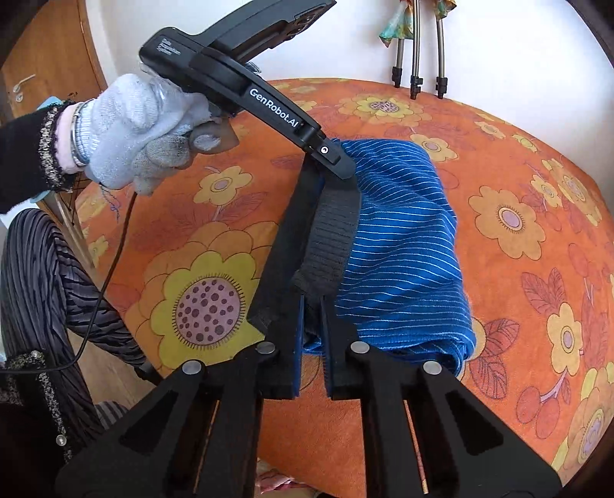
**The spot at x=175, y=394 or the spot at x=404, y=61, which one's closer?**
the spot at x=175, y=394

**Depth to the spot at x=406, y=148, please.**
17.9 cm

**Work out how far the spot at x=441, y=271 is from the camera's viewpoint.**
12.5 cm

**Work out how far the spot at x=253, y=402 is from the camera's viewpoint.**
5.3 cm

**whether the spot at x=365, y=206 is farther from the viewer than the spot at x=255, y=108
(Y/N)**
Y

